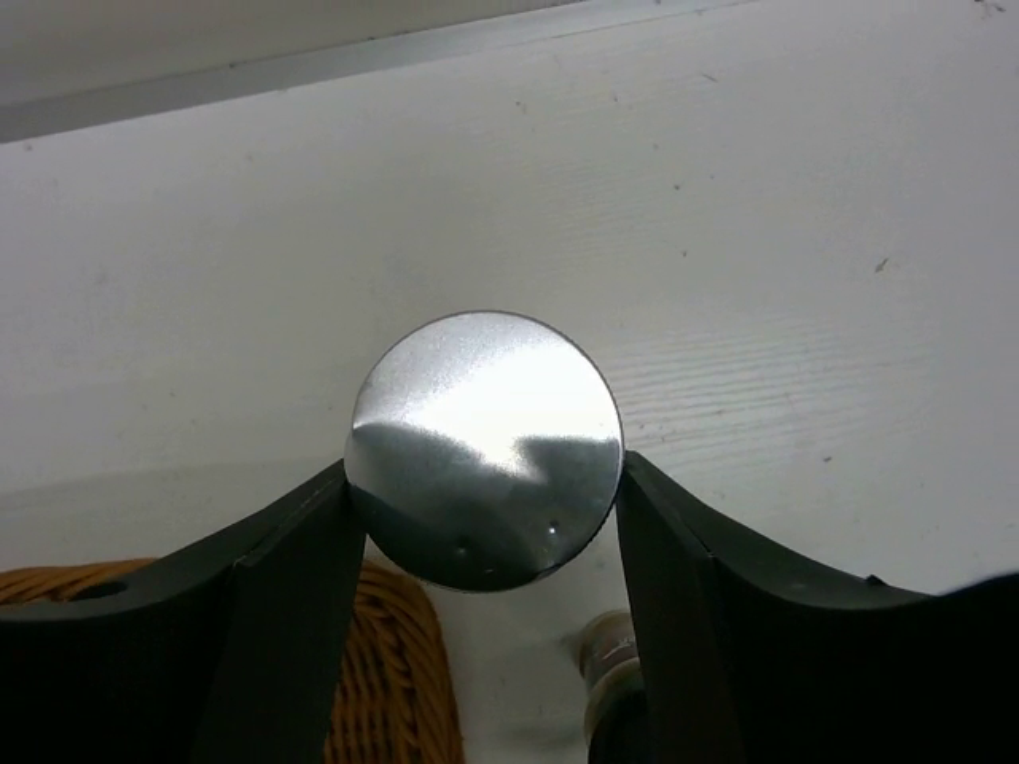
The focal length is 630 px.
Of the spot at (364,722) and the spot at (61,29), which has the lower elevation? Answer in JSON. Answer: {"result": "spot at (61,29)"}
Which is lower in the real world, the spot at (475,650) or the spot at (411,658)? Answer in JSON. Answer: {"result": "spot at (475,650)"}
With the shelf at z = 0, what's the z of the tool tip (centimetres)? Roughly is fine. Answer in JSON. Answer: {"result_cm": 13}
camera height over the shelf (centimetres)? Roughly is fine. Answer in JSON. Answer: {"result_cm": 28}
